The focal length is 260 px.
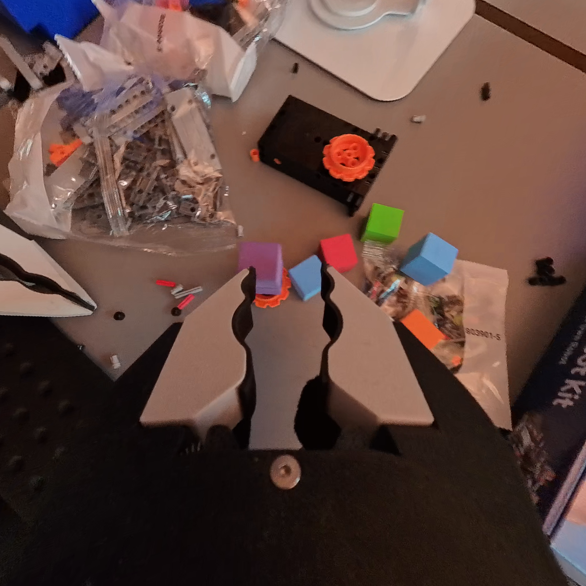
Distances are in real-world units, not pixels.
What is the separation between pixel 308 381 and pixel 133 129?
0.886 feet

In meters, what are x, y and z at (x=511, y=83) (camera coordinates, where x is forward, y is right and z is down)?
(0.261, 0.217, -0.208)

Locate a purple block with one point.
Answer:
(261, 266)

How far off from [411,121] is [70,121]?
1.041 feet

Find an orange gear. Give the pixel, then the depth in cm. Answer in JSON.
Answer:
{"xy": [271, 300], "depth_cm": 21.0}

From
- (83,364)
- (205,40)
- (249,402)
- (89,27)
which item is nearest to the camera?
(249,402)

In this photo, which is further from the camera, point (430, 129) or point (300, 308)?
point (430, 129)

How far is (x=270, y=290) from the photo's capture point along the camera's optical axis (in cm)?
18.7

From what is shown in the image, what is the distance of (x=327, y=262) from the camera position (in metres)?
0.204

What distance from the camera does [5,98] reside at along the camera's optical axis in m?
0.254

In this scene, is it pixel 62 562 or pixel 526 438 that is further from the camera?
pixel 526 438

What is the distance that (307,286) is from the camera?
0.202 m

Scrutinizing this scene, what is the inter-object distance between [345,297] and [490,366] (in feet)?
0.567

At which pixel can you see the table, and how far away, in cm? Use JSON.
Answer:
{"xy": [480, 171], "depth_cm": 24.4}

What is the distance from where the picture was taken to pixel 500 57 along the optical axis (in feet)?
0.872

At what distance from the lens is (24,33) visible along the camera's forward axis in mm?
272

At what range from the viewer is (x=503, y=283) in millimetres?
222

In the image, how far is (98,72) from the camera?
0.244 meters

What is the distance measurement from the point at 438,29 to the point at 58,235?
16.43 inches

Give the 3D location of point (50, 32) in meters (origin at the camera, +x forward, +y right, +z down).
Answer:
(0.252, -0.241, -0.258)
